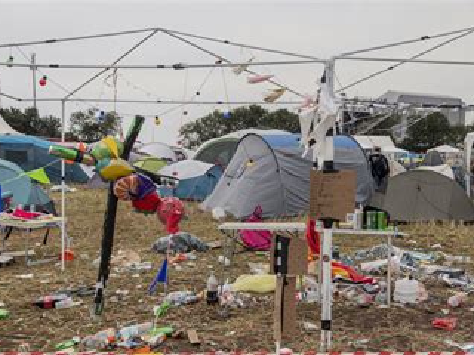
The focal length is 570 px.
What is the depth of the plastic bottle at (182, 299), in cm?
566.4
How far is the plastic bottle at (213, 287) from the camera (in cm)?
558.2
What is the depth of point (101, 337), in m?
4.457
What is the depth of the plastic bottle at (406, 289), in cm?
577.3
